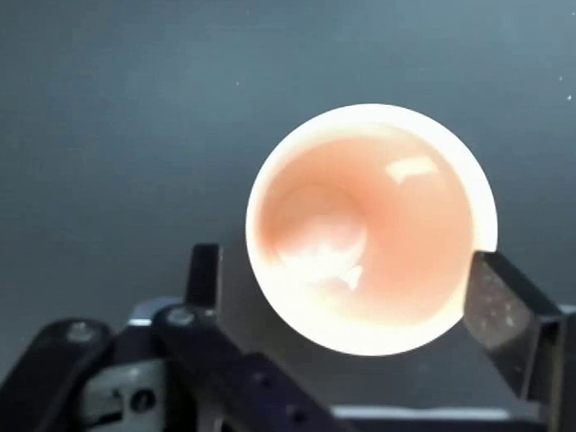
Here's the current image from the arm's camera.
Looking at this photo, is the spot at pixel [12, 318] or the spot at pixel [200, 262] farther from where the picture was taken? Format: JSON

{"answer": "spot at pixel [12, 318]"}

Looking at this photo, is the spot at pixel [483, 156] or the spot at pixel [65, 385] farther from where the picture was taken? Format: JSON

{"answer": "spot at pixel [483, 156]"}

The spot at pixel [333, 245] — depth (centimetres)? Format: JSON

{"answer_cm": 37.9}

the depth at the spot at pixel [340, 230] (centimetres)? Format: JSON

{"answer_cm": 37.9}

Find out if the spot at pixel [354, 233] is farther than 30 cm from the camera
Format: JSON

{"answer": true}

